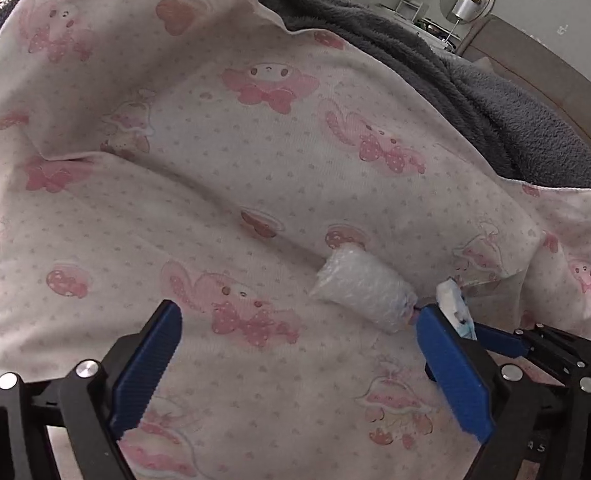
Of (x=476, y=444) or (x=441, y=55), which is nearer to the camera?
(x=476, y=444)

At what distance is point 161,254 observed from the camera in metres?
0.172

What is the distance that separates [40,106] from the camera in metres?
0.140

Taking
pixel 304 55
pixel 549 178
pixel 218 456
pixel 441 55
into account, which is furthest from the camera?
pixel 441 55

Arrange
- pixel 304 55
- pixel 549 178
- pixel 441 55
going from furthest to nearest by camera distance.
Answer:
pixel 441 55
pixel 549 178
pixel 304 55

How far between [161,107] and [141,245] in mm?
95

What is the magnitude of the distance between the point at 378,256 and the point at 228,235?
10.2 cm

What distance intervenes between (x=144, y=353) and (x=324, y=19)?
0.900 feet

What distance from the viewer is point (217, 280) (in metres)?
0.175

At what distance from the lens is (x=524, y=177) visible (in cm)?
26.8

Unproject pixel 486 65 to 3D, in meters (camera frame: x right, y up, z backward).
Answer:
(1.016, 0.904, -1.249)

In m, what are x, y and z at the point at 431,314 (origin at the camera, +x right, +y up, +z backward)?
(0.050, -0.028, -0.107)

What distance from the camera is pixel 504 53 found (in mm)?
1331

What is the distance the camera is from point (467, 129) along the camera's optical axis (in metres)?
0.281

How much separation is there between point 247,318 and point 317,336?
0.042 m

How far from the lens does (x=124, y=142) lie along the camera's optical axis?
19.0 centimetres

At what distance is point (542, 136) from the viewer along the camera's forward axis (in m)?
0.241

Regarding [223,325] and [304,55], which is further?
[304,55]

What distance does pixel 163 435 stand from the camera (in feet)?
0.347

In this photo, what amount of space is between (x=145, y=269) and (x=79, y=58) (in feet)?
0.445

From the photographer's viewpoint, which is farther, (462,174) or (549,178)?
(549,178)

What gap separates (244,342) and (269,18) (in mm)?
212

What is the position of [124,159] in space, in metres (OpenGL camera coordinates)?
(-0.122, 0.055, -0.195)
